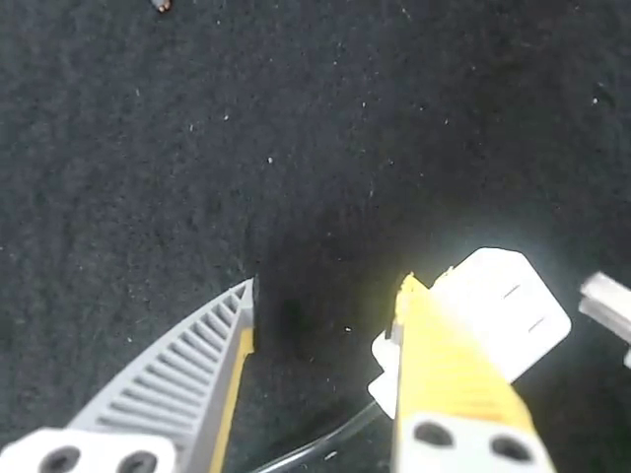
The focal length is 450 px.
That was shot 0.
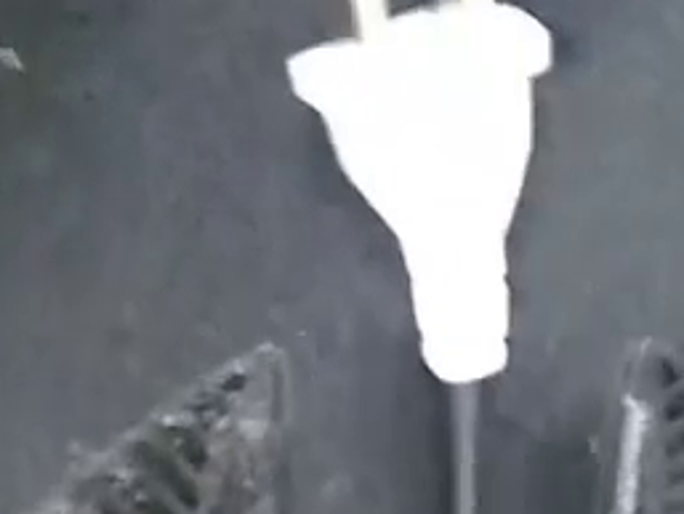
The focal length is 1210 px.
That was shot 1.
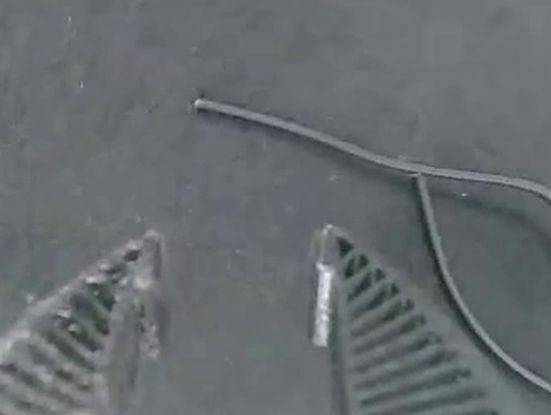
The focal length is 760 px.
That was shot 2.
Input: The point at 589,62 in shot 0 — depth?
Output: It's 5.7 inches away.
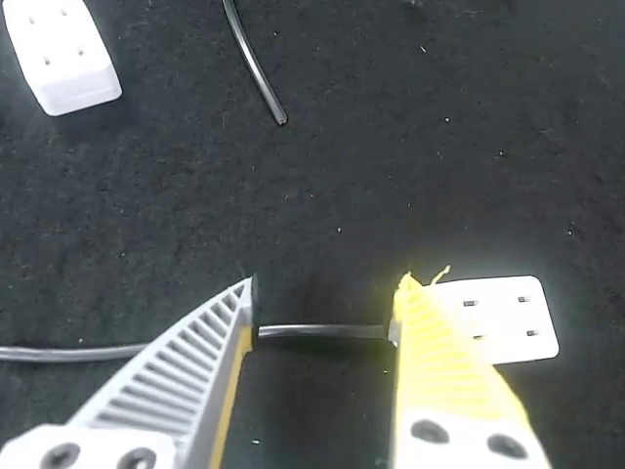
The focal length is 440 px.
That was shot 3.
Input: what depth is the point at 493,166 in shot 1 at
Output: Somewhere near 5.1 inches.
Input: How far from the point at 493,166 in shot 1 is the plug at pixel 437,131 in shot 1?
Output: Looks like 0.3 inches.
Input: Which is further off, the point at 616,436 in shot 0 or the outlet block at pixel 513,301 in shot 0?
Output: The more distant is the point at 616,436 in shot 0.
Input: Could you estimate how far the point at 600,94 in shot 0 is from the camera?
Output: I'd say 5.7 inches.
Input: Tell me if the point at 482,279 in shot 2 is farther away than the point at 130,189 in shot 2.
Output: yes
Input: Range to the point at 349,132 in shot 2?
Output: Estimated at 9.4 inches.
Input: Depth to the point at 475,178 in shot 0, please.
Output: 5.6 inches.
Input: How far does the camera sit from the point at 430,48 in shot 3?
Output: Looks like 8.9 inches.
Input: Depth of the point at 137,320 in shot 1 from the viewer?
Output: 5.4 inches, roughly.
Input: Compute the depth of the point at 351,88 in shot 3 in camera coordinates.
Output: The camera is 8.2 inches from the point at 351,88 in shot 3.
